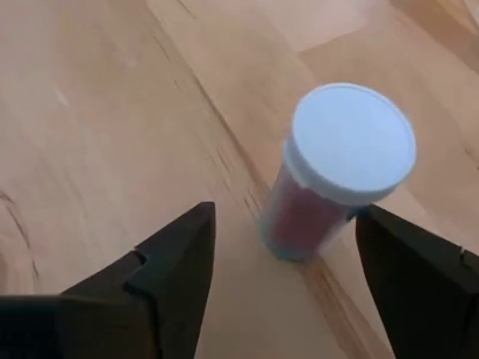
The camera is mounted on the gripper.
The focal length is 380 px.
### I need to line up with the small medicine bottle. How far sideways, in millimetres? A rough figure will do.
Roughly 8 millimeters to the right.

